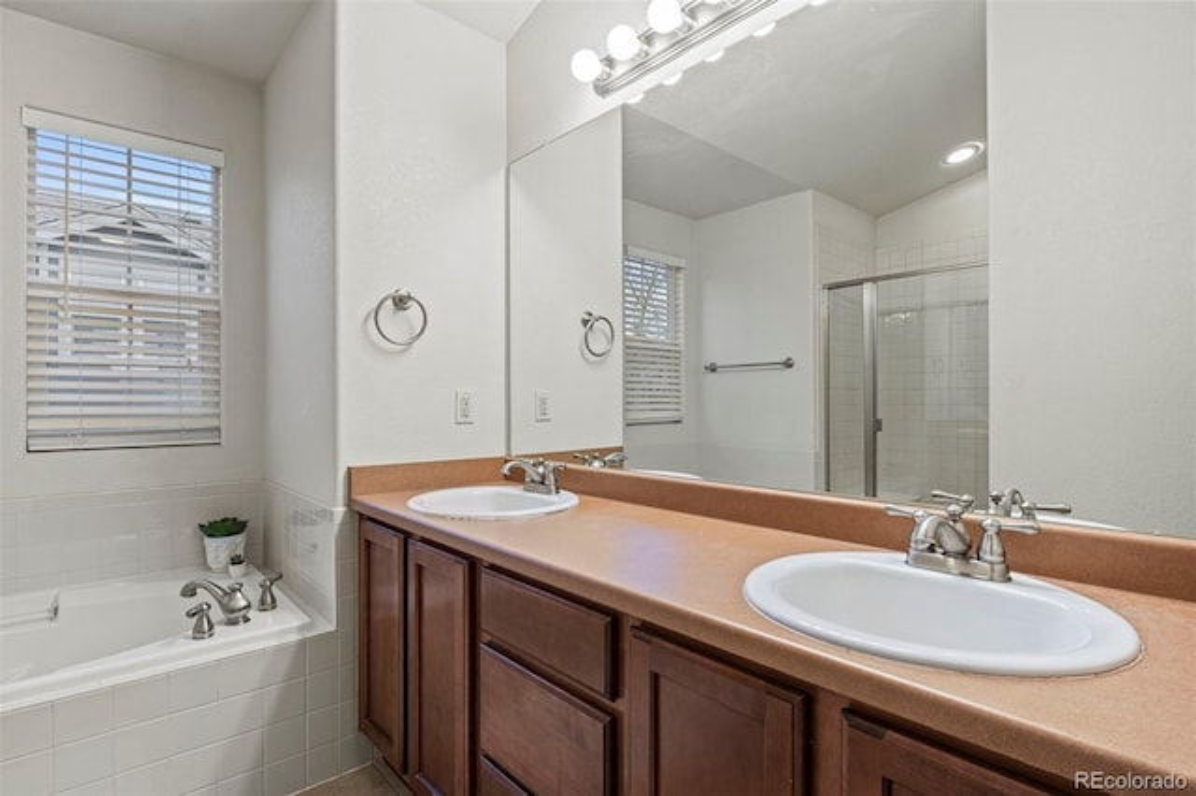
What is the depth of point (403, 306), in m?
2.027
